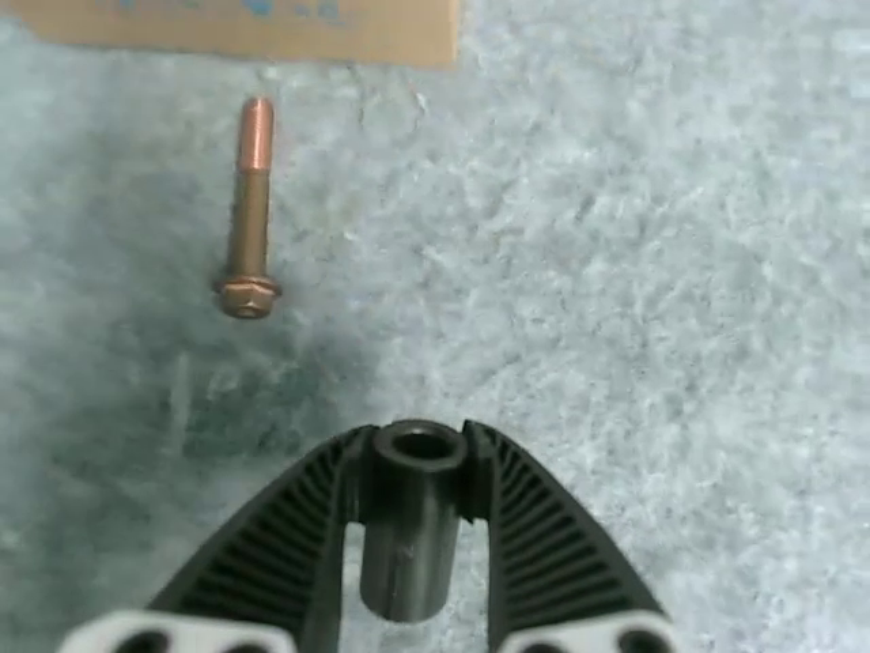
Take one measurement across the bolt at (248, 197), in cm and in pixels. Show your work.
True size ≈ 7.5 cm
Endpoints: (248, 101), (248, 319)
Size in pixels = 319 - 101 = 218 px
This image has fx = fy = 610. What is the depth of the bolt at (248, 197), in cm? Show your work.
Depth = focal length × true size / size in pixels = 610 × 7.5 / 218 = 21.0 cm
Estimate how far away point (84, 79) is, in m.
0.217
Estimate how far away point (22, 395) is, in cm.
19.5
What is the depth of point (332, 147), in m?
0.207
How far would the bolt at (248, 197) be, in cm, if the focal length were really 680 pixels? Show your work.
Depth = focal length × true size / size in pixels = 680 × 7.5 / 218 = 23.4 cm
